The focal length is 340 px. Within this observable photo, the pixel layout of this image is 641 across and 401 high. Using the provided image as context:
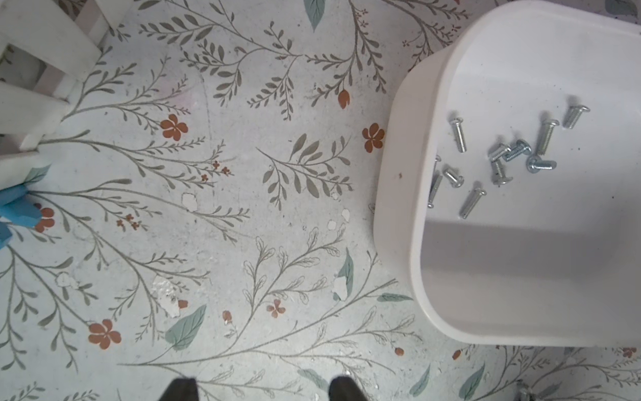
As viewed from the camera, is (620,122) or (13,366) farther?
(620,122)

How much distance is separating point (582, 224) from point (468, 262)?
10.0 cm

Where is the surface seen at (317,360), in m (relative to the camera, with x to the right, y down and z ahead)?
(-0.004, 0.105, 0.242)

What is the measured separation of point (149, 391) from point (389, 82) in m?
0.242

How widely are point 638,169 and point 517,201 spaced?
0.101 m

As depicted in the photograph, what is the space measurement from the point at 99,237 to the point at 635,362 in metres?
0.435

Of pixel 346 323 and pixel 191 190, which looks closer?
pixel 191 190

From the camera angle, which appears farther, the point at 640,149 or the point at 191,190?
the point at 640,149

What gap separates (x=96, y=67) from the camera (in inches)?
6.79

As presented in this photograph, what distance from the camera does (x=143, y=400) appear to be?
8.12 inches

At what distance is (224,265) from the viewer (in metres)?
0.212

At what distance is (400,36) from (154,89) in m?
0.155

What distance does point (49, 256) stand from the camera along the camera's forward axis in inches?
6.97

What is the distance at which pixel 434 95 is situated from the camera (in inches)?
6.76

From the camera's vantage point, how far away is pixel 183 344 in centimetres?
21.0

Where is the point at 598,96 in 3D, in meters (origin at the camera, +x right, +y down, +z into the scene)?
(0.191, -0.068, 0.272)

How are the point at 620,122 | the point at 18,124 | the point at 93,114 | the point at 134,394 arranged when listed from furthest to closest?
the point at 620,122, the point at 134,394, the point at 93,114, the point at 18,124

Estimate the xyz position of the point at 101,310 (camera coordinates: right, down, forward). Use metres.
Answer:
(-0.133, 0.062, 0.191)

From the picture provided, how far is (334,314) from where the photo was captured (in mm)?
241

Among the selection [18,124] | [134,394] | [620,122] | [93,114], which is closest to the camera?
[18,124]

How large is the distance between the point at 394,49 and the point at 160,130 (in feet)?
0.504

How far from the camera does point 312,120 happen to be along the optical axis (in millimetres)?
218

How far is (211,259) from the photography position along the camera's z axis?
208 mm
